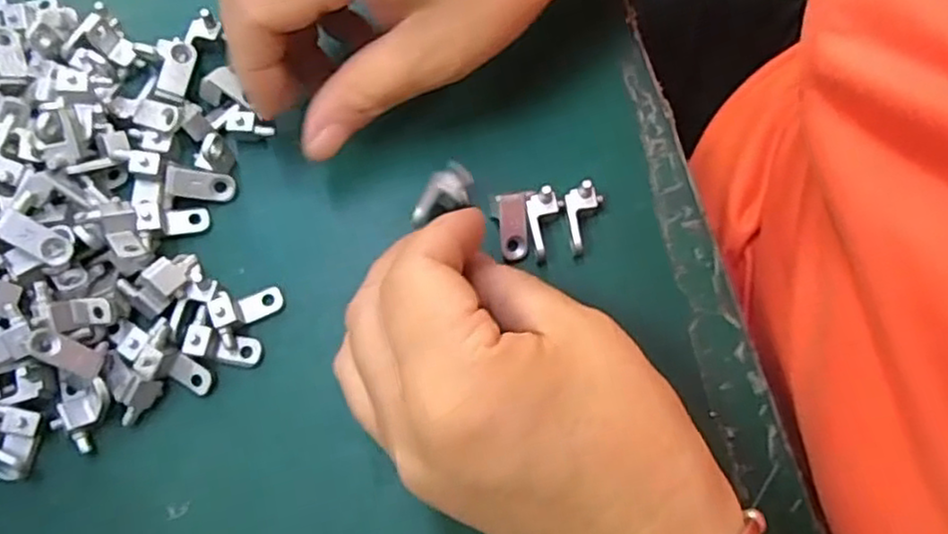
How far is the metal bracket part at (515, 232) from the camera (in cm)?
24.6
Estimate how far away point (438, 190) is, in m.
0.237
